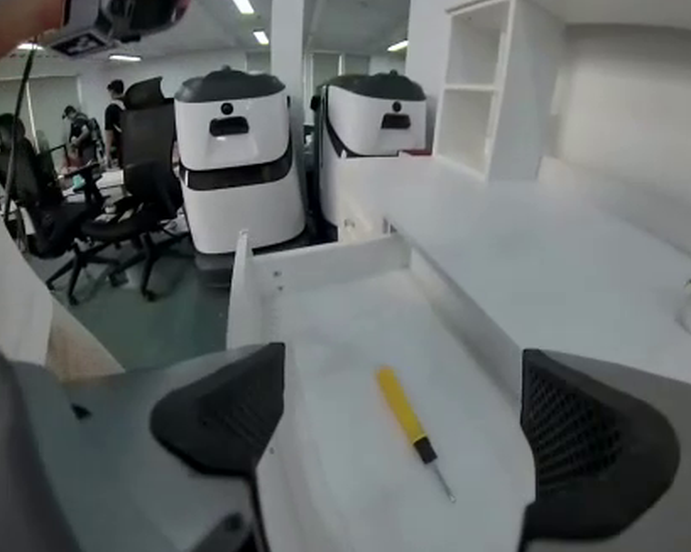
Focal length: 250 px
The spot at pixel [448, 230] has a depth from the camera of 37.7cm.
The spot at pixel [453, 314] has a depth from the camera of 38.7cm.
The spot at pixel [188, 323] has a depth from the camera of 127.4cm.
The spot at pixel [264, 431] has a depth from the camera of 8.6cm.
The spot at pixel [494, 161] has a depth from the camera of 55.3cm.
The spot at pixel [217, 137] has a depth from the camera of 98.1cm.
